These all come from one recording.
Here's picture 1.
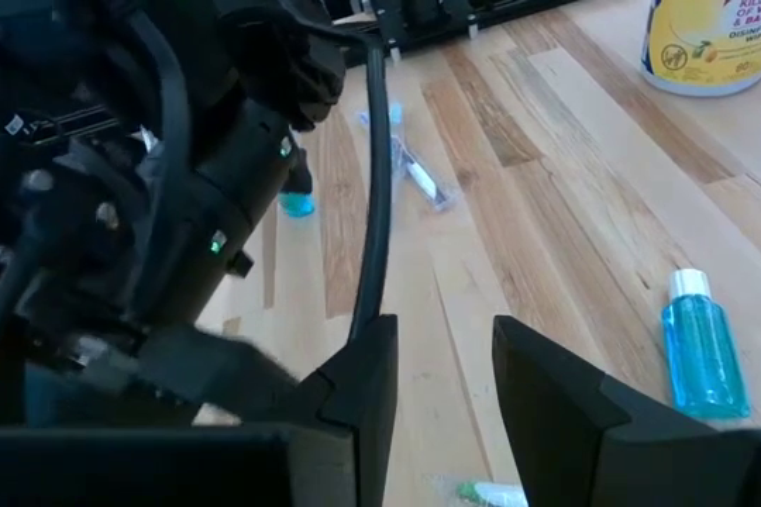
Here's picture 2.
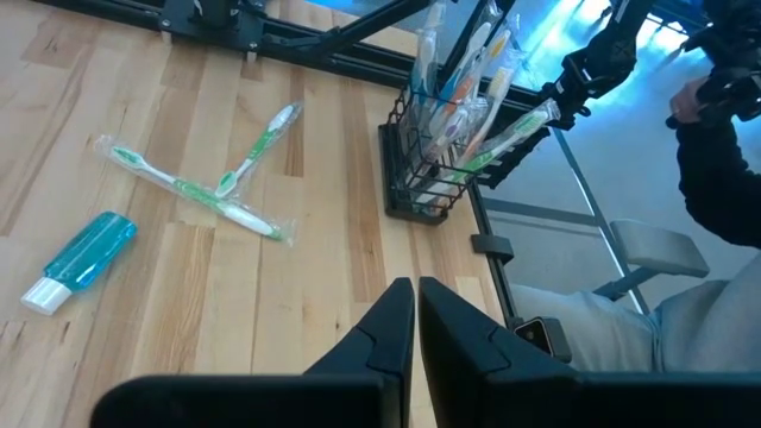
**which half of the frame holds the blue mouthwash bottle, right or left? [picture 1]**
Right

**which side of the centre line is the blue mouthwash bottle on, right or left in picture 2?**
Left

